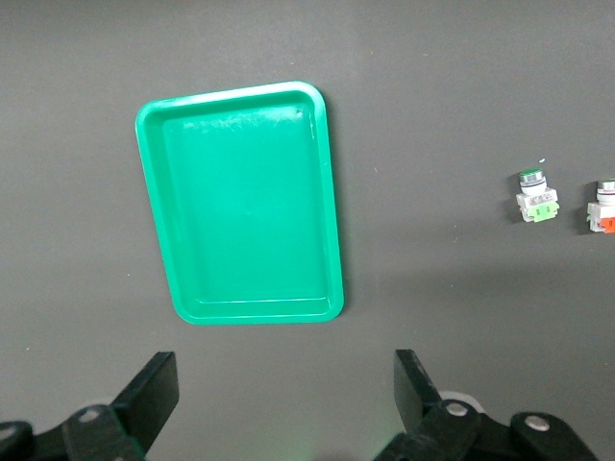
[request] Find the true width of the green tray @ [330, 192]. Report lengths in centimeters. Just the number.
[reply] 26.5
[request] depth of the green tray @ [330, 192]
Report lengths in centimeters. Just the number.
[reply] 49.0
